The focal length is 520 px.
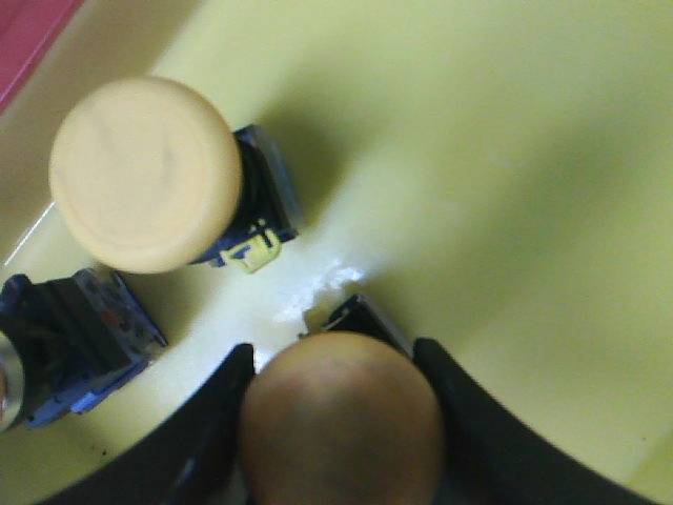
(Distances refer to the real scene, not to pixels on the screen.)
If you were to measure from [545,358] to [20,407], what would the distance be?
0.470 feet

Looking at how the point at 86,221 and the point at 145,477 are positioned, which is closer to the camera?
the point at 145,477

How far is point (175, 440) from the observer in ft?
0.248

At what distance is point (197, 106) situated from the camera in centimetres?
10.1

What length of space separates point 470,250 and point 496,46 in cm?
6.4

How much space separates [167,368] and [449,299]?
98mm

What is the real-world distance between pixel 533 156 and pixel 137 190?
4.65 inches

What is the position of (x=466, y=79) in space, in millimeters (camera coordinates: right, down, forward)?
(42, -51, 164)

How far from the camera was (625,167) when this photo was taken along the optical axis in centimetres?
15.7

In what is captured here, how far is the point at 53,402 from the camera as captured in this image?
0.468ft

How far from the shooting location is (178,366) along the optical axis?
7.01 inches

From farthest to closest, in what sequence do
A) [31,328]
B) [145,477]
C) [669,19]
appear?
[669,19] > [31,328] > [145,477]

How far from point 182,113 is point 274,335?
3.66 inches

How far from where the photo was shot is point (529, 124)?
161mm

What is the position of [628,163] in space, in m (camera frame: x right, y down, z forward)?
(0.089, -0.023, 0.157)

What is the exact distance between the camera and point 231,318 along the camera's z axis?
17.5 cm

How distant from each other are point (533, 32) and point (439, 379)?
0.119m

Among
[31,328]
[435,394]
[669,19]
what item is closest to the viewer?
[435,394]

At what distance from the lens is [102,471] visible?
68 mm

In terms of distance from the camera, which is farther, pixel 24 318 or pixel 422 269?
pixel 422 269

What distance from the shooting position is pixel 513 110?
6.38 inches

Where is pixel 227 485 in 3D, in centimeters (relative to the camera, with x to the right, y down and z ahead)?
(-1.7, 3.9, 8.2)
